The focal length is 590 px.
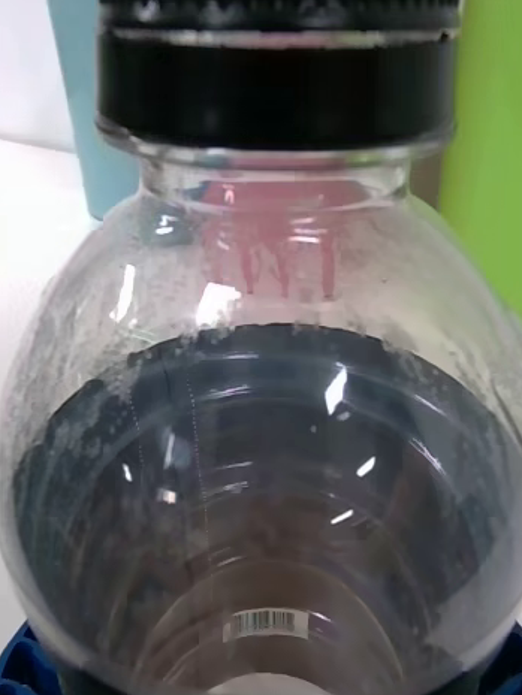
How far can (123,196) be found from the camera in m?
0.522

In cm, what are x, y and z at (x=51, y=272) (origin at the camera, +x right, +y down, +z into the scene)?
(-16.1, -5.8, 45.8)

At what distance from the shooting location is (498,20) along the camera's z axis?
0.980 ft

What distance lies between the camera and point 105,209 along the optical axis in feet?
1.785

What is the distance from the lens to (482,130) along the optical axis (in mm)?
326

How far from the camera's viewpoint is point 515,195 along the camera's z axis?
0.325m

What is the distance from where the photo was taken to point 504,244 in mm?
339

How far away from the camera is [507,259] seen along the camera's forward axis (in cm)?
34.2

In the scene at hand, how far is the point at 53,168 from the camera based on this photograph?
2.409 feet

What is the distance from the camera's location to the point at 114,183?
520 mm
